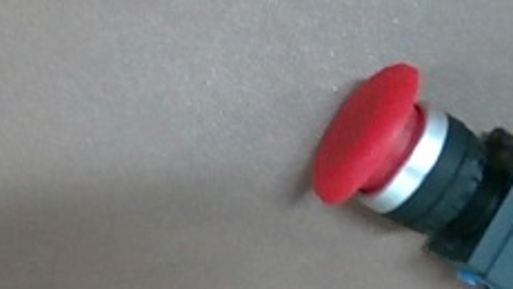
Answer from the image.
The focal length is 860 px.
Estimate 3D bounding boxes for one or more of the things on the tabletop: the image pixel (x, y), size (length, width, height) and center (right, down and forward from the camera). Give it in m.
red emergency stop button: [369, 138], [0.035, 0.016, 0.034], [0.025, -0.002, 0.210] m

